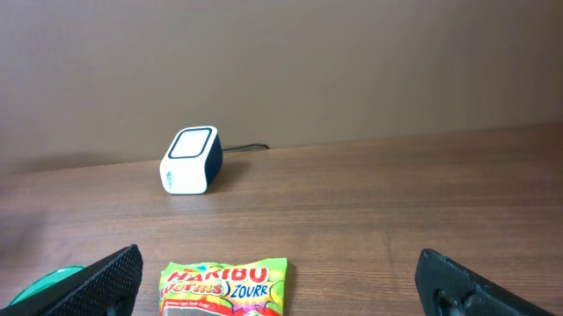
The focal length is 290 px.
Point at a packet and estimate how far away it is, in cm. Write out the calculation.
Pixel: (208, 289)
Opposite edges: (159, 287), (283, 287)
Size in pixels = 283 - 159 = 124 px
True size ≈ 12.6 cm
Depth = focal length × true size / size in pixels = 290 × 12.6 / 124 = 29.5 cm
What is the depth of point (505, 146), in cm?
50.3
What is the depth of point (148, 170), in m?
0.64
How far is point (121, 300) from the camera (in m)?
0.08
